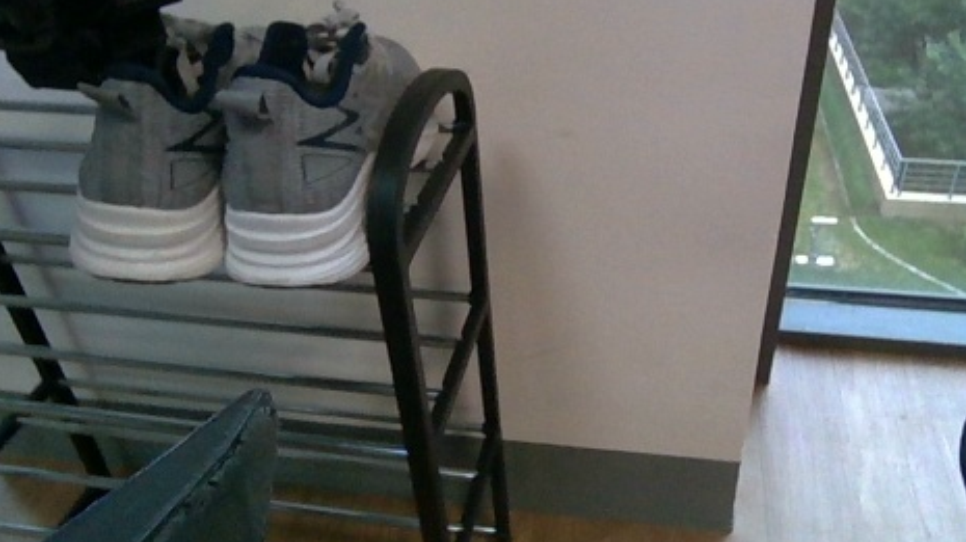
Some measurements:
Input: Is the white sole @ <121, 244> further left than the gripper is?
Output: Yes.
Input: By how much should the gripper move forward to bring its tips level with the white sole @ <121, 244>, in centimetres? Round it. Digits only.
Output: 30
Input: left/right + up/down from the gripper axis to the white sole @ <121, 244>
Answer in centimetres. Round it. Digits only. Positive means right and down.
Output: (-24, 15)
